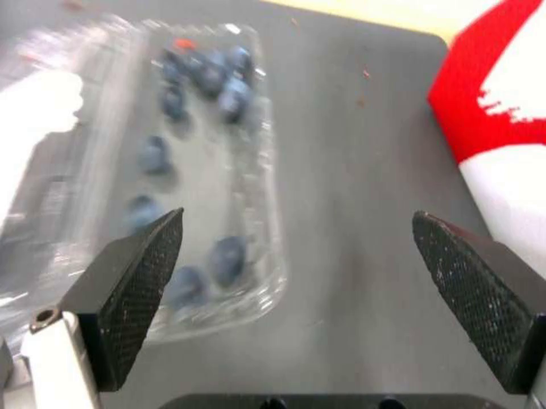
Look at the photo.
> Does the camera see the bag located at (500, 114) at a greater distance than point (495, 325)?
Yes.
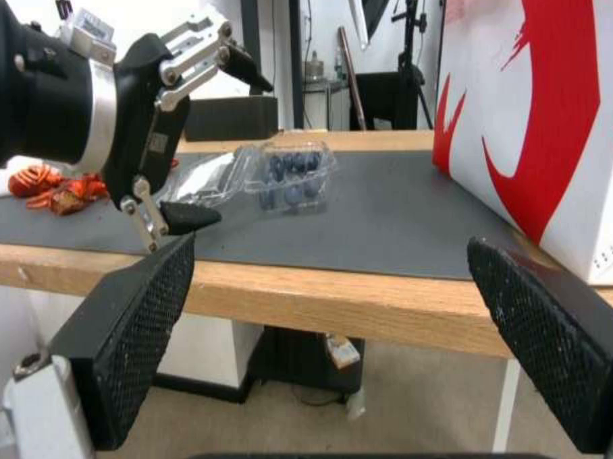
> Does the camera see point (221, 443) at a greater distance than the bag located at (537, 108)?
Yes.
